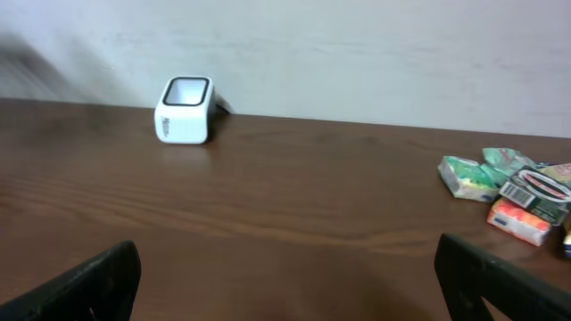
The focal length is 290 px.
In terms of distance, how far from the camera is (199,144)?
1.688 feet

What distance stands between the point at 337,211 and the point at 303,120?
0.962 feet

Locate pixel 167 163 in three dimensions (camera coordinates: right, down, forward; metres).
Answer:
(-0.183, 0.007, 0.459)

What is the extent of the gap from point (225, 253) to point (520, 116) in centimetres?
63.1

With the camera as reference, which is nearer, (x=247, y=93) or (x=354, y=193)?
(x=354, y=193)

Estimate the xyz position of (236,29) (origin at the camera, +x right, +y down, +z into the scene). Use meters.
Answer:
(-0.086, -0.243, 0.542)

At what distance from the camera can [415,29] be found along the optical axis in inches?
20.29

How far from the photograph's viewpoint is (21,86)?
658mm

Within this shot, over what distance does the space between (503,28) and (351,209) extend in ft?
1.43

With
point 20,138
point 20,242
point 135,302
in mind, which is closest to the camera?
point 135,302

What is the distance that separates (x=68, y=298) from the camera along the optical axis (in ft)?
0.21

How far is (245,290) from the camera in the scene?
271mm

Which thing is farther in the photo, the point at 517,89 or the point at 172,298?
the point at 517,89

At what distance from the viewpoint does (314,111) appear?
615mm

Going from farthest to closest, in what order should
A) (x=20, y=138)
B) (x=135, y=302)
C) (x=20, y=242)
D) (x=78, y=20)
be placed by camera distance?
(x=78, y=20) > (x=20, y=138) > (x=20, y=242) > (x=135, y=302)

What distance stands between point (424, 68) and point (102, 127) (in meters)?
0.64

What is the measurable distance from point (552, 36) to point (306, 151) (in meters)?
0.47

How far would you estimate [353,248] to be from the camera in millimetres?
319

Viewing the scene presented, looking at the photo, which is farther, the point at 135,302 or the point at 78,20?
the point at 78,20

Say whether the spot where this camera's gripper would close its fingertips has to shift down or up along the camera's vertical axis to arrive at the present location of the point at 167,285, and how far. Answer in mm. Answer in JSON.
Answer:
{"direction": "down", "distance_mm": 85}

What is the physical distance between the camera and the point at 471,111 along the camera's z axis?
1.908 feet

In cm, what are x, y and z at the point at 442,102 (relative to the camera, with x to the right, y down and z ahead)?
(32.0, -11.3, 57.9)

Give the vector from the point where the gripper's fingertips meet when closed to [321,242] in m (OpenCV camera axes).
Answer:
(0.044, 0.059, 0.231)

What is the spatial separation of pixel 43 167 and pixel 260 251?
380 mm

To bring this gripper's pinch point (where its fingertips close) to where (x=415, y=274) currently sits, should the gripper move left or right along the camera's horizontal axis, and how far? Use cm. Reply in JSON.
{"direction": "right", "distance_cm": 13.5}

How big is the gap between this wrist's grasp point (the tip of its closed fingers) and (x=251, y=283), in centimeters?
20.4

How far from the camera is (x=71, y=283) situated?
67 millimetres
